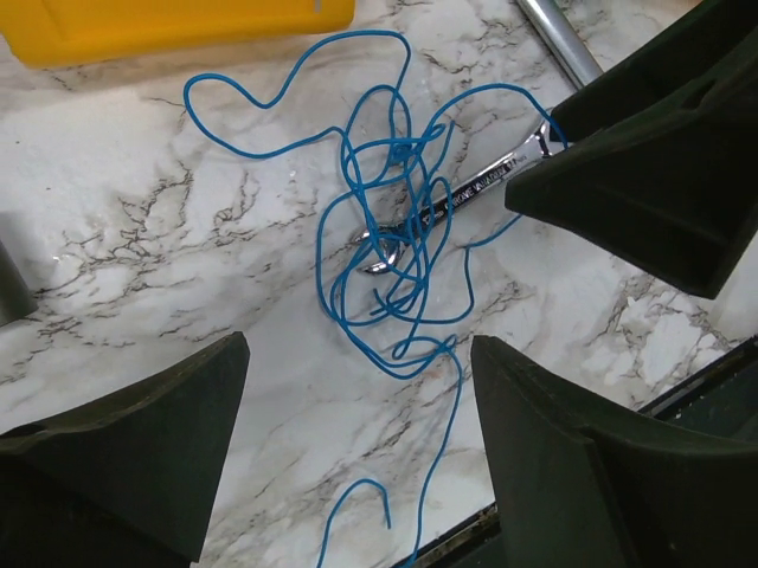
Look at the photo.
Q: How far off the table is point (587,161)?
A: It's 0.096 metres up.
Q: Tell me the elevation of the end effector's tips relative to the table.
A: The drop is 0.078 metres.
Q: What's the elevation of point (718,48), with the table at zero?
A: It's 0.102 metres up.
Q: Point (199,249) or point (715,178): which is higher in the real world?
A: It's point (715,178).
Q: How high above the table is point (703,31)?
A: Its height is 0.100 metres.
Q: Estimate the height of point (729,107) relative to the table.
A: Its height is 0.139 metres.
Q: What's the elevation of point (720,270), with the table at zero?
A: It's 0.122 metres up.
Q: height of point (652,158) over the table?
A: Its height is 0.114 metres.
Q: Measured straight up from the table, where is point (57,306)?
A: Its height is 0.000 metres.
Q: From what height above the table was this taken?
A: The camera is at 0.217 metres.
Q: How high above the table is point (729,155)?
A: Its height is 0.130 metres.
